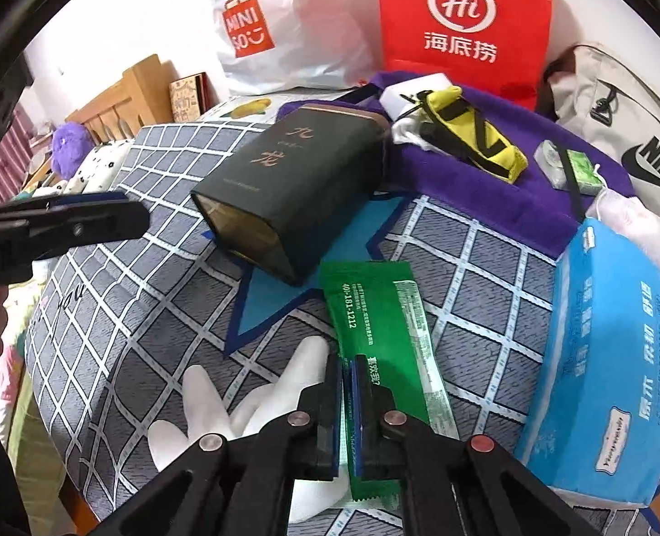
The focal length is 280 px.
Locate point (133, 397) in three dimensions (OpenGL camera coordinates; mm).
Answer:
(-129, -79, -133)

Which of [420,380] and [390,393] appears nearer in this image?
[390,393]

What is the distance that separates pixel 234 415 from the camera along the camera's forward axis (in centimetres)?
11.7

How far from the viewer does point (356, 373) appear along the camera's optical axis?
10.0cm

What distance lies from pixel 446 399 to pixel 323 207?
0.398ft

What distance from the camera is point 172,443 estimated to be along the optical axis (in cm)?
11.2

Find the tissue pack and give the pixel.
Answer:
(613, 360)

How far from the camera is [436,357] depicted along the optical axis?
13.8 cm

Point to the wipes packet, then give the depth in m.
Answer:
[376, 328], 0.138 m

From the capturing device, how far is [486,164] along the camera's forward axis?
181mm

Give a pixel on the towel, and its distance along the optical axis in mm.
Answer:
(476, 182), 168 mm

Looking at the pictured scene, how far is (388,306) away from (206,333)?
11.2 centimetres

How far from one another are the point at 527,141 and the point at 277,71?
345mm

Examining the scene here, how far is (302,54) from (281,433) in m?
0.42

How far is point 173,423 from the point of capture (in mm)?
130

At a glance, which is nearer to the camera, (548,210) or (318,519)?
(318,519)

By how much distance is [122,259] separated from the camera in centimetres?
21.7

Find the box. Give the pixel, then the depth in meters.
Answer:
(290, 182), 0.139 meters

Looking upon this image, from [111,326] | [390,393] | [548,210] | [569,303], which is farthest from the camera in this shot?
[111,326]

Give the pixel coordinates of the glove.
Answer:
[213, 410]

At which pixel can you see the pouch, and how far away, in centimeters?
(472, 128), 19.6 centimeters

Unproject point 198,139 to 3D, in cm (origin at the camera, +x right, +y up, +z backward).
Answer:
(-16.5, 16.3, -29.8)

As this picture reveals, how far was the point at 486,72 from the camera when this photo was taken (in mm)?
256
